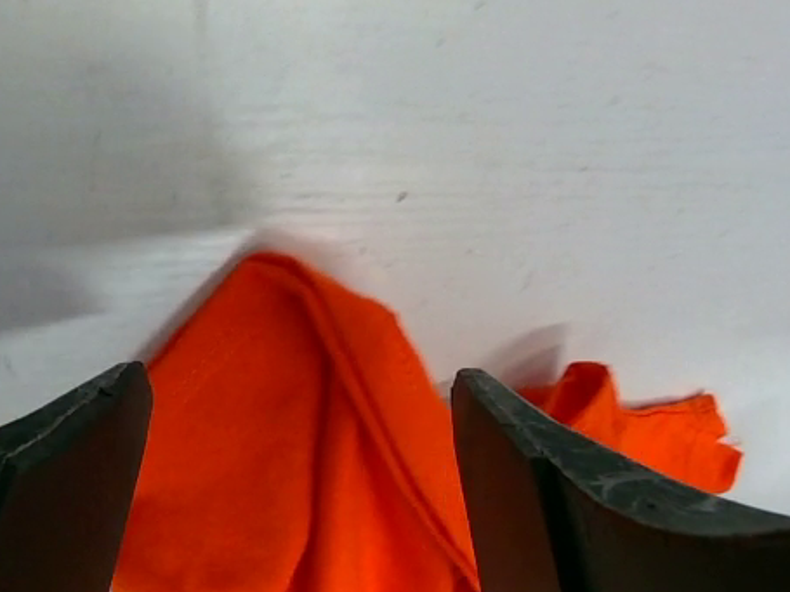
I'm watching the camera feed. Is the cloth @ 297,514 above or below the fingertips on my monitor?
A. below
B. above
A.
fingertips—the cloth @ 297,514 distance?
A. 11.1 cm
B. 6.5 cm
B.
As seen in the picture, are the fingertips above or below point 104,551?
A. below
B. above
B.
